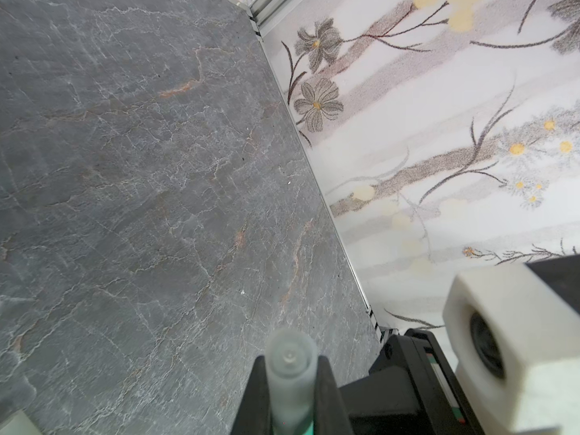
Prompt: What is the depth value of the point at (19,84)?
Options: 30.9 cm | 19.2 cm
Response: 19.2 cm

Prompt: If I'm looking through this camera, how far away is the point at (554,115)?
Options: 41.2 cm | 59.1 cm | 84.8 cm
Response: 41.2 cm

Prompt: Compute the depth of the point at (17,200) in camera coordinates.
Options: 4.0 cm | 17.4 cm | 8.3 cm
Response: 17.4 cm

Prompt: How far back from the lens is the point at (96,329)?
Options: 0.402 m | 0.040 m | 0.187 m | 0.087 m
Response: 0.187 m

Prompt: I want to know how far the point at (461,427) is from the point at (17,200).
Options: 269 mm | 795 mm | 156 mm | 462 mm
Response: 269 mm

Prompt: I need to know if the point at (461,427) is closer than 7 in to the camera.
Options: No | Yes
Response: Yes

